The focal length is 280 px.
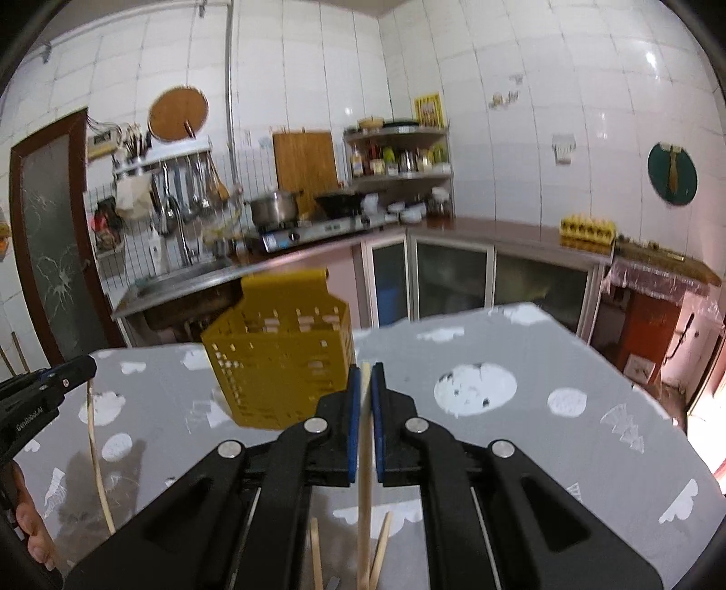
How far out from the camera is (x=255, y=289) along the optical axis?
0.314m

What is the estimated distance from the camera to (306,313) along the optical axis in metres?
0.323

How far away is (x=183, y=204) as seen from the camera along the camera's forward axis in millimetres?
1223

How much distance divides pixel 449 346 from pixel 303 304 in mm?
236

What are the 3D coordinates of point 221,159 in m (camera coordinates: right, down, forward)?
(-0.830, -0.804, 1.331)

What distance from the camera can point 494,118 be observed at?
54.33 inches

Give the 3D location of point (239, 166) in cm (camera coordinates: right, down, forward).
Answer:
(-73.8, -78.1, 141.6)

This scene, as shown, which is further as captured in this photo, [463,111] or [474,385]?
[463,111]

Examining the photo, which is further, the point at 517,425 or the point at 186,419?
the point at 186,419

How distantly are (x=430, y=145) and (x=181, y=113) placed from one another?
1689mm

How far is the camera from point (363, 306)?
61.61 inches

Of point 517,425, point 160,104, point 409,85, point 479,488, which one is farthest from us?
point 409,85

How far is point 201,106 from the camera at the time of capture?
1128 millimetres

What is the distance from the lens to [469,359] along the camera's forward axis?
1.262 ft

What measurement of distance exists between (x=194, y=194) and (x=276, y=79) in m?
0.943

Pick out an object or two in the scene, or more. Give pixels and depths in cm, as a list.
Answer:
- yellow slotted utensil holder (284, 351): 25.4 cm

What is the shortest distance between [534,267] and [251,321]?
117.1 cm

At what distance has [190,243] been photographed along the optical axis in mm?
1314
